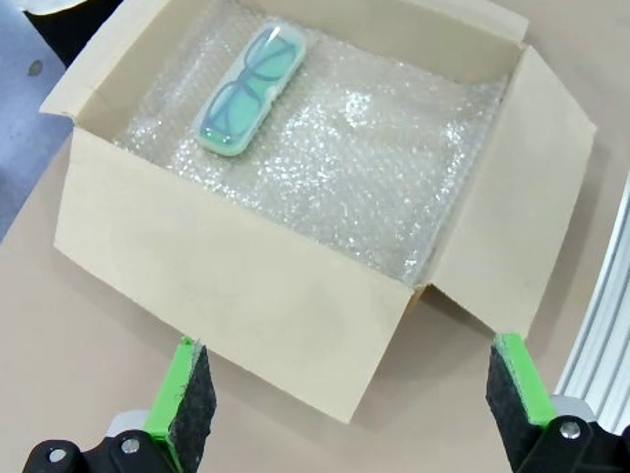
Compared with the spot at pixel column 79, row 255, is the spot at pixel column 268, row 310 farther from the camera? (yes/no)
no
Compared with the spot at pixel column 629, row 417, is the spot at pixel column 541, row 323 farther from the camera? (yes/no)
no
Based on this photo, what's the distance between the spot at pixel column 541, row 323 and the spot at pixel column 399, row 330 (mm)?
136 millimetres
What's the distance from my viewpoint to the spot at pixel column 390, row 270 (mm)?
454 millimetres
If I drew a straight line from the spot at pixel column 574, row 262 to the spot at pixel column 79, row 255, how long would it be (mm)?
485 millimetres
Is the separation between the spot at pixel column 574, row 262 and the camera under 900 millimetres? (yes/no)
yes
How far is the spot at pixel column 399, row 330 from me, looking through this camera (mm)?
444 millimetres
